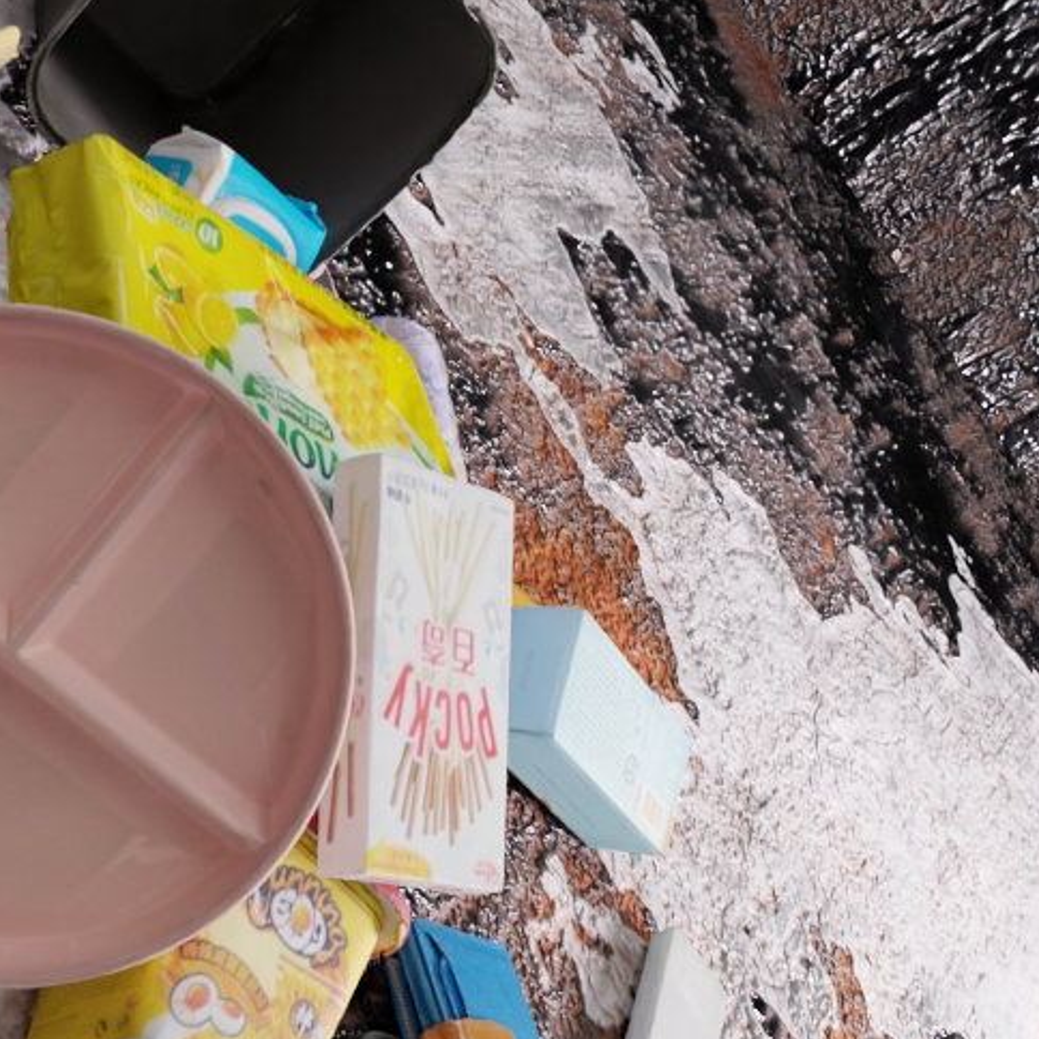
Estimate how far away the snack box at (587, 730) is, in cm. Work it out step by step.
Edges: (585, 611), (587, 844)
Physical span ≈ 12.8 cm
Apparent span = √((587 − 585)² + (844 − 611)²) = 233 px
Focal length ≈ 1970 px
Distance from the camera = focal length × physical span / apparent span = 1970 × 12.8 / 233 = 108.2 cm
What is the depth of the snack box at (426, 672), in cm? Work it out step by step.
Edges: (429, 469), (407, 887)
Physical span ≈ 15.8 cm
Apparent span = √((429 − 407)² + (887 − 469)²) = 419 px
Distance from the camera = focal length × physical span / apparent span = 1970 × 15.8 / 419 = 74.3 cm
